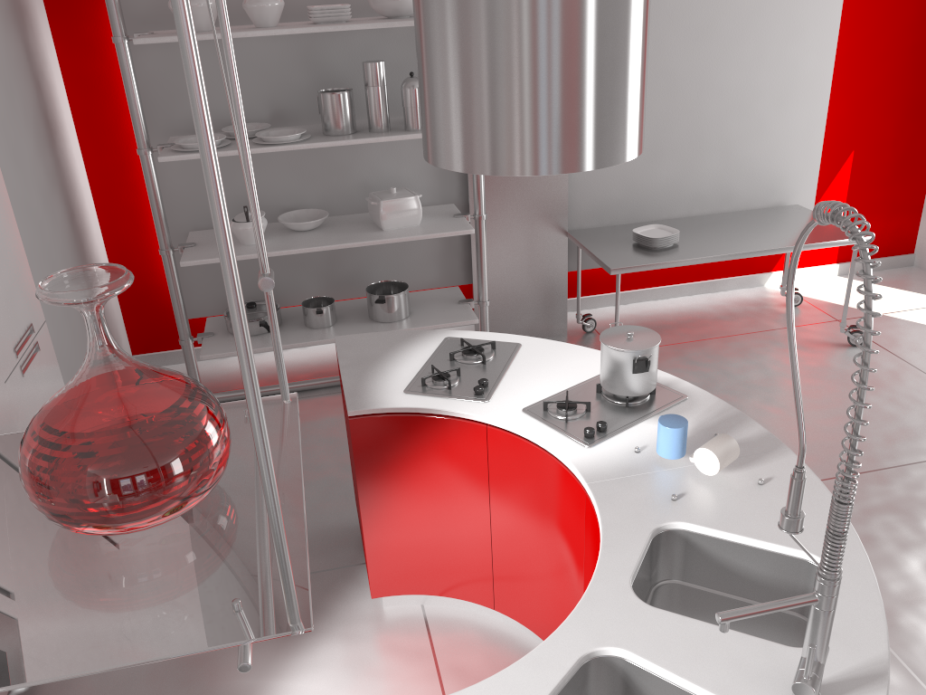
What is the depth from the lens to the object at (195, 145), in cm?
385.3
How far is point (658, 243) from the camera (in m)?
4.546
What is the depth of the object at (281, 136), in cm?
390.7
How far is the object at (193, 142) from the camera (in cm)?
384.7
